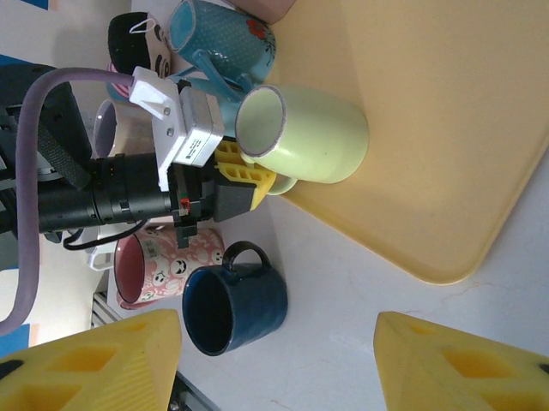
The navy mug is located 23.6cm from the end effector's fingertips.
